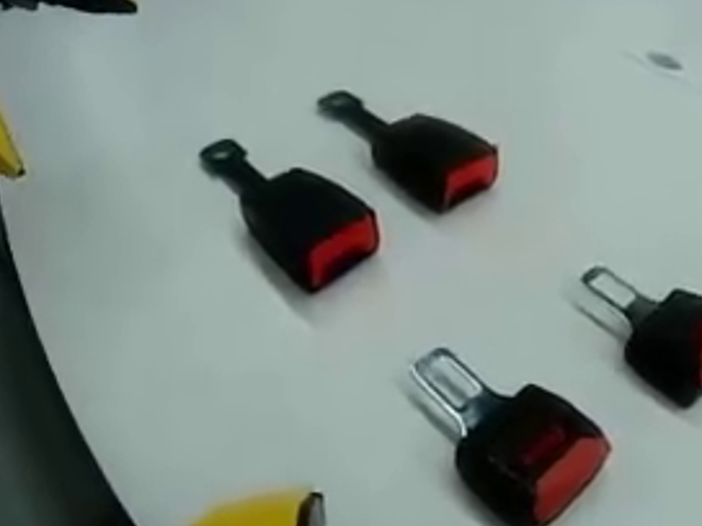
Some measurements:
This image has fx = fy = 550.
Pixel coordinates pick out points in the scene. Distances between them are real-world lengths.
Query: Can you measure the spot at x=602, y=228 to the spot at x=256, y=256? A rough figure will do.
Result: 22 cm
Query: Can you tell me which is farther away, the spot at x=421, y=297 or the spot at x=649, y=137?
Result: the spot at x=649, y=137
Query: Give the depth of the spot at x=158, y=37 relative to the camera. A rough figure will do.
Result: 54 cm
Query: Distance of the spot at x=522, y=439 from the lens? A rough figure will do.
Result: 20 cm
Query: What is the depth value of the spot at x=602, y=228? A rough figure will do.
Result: 32 cm
Query: is the spot at x=692, y=444 closer than 35 cm to the camera
Result: yes
Query: In three-dimensional space, how far apart are the spot at x=649, y=137 and the spot at x=421, y=297? A rough figure will do.
Result: 28 cm
